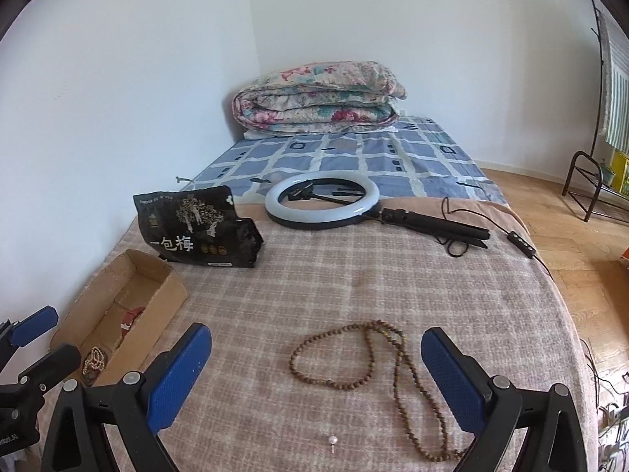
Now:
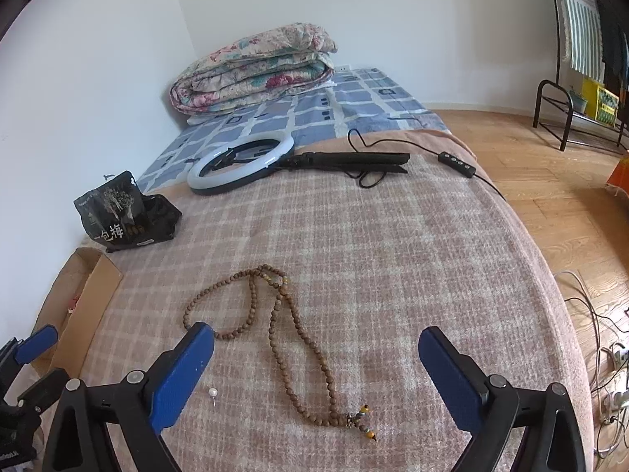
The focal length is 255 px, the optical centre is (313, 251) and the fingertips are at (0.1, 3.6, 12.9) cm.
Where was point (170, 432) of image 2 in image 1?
out of view
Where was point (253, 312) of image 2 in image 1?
[373, 366]
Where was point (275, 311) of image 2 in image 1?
[397, 367]
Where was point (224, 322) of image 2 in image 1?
[340, 372]
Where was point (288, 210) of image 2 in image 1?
[390, 267]
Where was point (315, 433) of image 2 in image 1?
[428, 468]
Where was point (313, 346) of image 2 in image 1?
[429, 398]
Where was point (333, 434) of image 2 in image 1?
[442, 467]
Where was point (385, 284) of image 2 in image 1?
[479, 348]
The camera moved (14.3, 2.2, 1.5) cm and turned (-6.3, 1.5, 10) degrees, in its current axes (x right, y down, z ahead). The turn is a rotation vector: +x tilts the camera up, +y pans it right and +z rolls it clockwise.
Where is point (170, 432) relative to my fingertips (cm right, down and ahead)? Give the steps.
Same point in image 1: out of view, so can't triangulate
Depth by eye ≈ 18.2 cm
Right of the camera ≈ -14.8 cm
Down from the camera ≈ 18.8 cm
Offset = (right, down, depth) − fingertips = (-14.8, 18.8, 18.2) − (0.1, 3.6, 12.9) = (-14.9, 15.2, 5.3) cm
Between the fingers? no
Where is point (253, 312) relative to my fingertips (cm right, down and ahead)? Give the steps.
Same point in image 1: (373, 366)
Lens distortion: too large to triangulate
Depth by eye ≈ 25.8 cm
Right of the camera ≈ -6.4 cm
Down from the camera ≈ 6.4 cm
Offset = (right, down, depth) − fingertips = (-6.4, 6.4, 25.8) − (0.1, 3.6, 12.9) = (-6.5, 2.8, 12.9) cm
Between the fingers? no
